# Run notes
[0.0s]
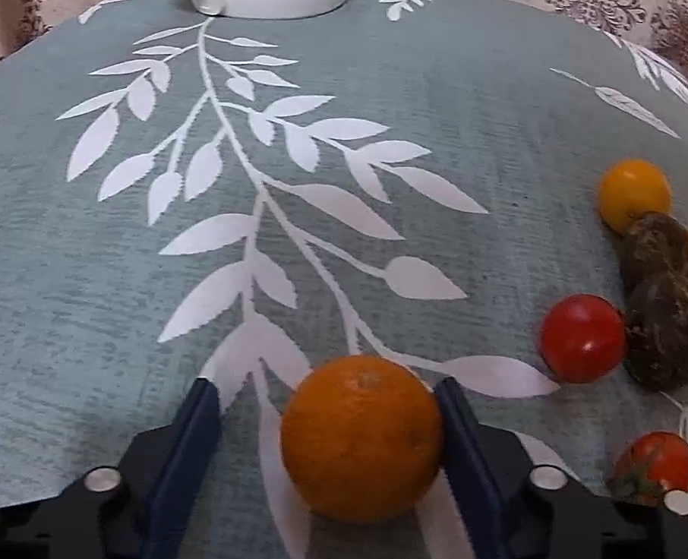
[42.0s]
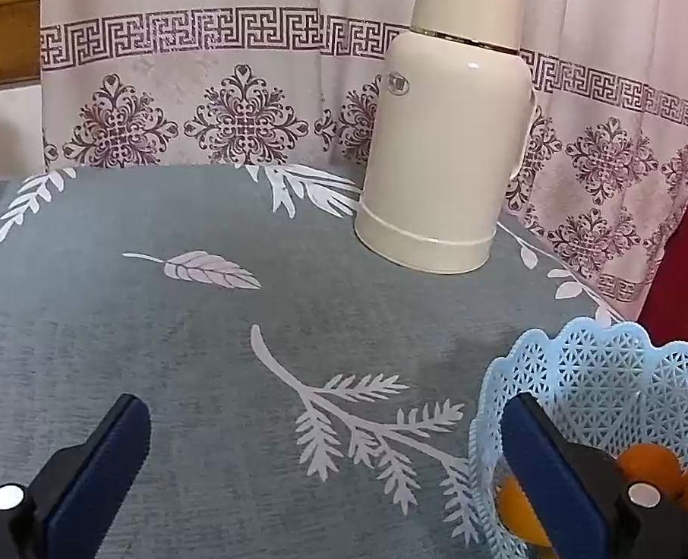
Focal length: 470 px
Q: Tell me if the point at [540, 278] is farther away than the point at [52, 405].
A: yes
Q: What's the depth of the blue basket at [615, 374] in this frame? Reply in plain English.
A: Looks like 24.3 cm.
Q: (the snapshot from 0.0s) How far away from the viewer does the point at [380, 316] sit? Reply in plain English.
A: Roughly 15.0 cm.
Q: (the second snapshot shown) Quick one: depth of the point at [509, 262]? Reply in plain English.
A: About 40.1 cm.
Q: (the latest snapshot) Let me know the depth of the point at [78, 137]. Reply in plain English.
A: Around 44.4 cm.
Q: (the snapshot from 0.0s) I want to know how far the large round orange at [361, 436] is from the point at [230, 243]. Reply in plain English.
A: approx 9.3 cm
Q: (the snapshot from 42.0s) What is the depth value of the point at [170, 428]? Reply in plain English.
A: Depth: 21.2 cm.
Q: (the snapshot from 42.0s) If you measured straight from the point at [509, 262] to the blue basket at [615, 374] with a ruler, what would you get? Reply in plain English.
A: Around 17.4 cm.
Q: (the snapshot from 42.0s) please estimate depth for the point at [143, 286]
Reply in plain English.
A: The camera is 29.9 cm from the point at [143, 286].
